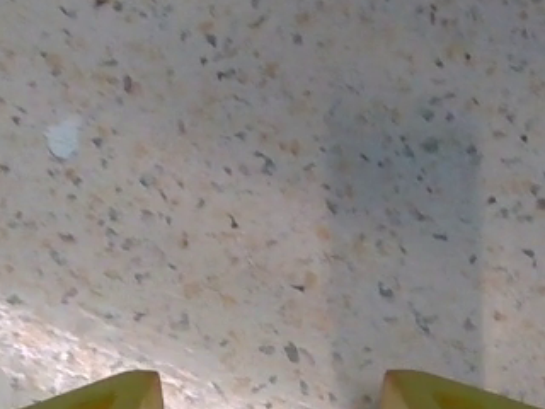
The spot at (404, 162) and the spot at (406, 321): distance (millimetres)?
38
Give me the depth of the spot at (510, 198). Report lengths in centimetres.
15.2
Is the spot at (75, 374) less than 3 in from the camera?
No.
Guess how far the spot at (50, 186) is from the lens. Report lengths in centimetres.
15.3
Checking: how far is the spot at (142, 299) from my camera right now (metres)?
0.159
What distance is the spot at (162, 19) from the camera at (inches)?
5.7
